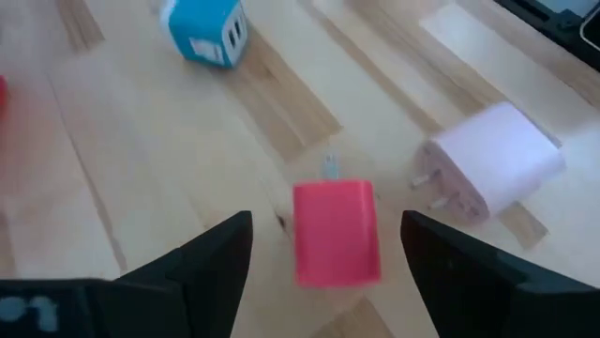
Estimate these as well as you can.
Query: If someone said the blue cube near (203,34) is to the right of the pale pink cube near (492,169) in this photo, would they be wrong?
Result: yes
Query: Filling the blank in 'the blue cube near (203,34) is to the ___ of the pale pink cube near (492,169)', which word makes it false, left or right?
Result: right
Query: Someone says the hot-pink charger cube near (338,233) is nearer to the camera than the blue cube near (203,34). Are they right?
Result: yes
